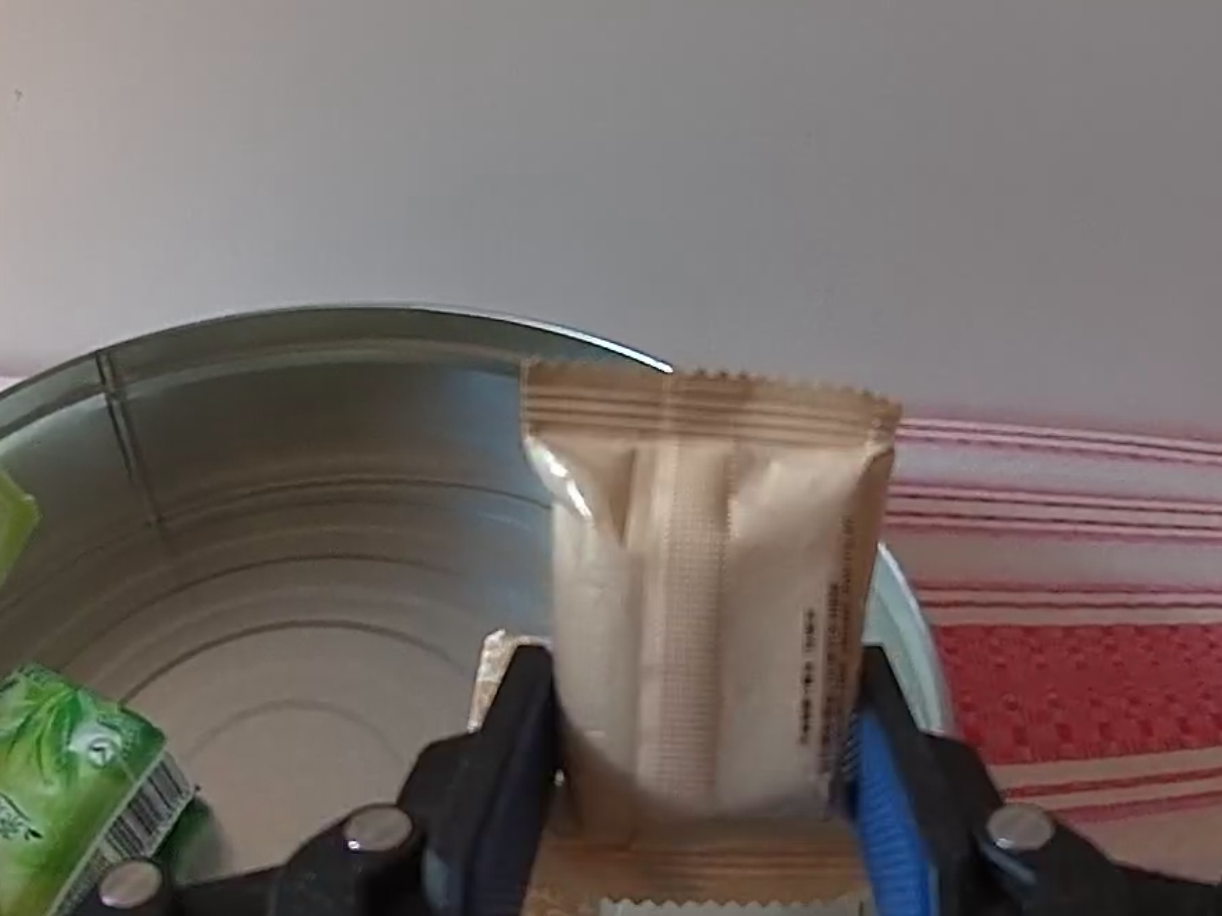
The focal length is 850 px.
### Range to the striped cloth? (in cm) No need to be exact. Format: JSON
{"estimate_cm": 23}

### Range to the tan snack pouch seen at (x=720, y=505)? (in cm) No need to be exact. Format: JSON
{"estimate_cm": 10}

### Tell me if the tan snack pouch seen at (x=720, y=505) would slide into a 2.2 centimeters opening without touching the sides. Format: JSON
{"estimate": false}

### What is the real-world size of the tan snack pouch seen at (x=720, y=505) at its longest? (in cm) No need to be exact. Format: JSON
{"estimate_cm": 6}

